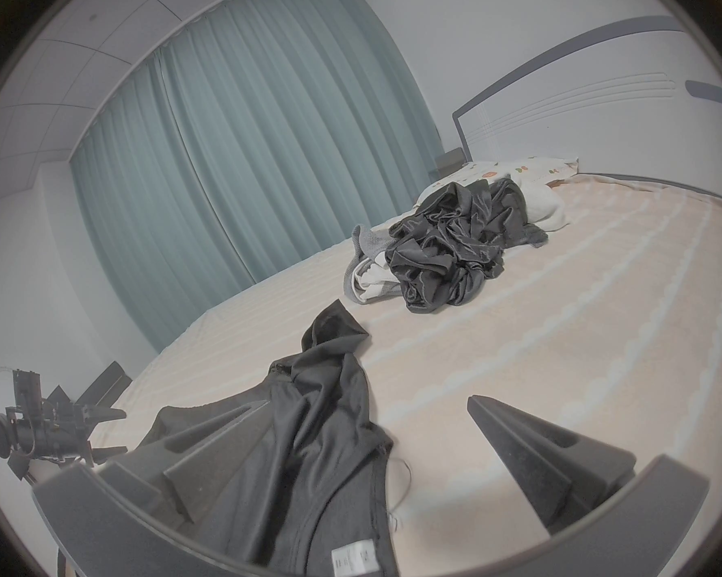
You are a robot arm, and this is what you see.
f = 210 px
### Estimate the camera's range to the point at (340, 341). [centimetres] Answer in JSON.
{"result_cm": 23.9}

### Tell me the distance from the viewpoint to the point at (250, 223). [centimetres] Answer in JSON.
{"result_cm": 140.4}

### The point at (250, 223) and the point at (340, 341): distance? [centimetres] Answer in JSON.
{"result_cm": 150.1}

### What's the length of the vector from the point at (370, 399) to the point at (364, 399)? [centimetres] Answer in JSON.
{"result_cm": 1.2}

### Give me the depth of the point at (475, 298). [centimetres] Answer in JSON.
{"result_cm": 24.9}

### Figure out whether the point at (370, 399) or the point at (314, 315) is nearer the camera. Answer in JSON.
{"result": "point at (370, 399)"}

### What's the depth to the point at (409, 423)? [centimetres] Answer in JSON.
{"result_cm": 14.6}

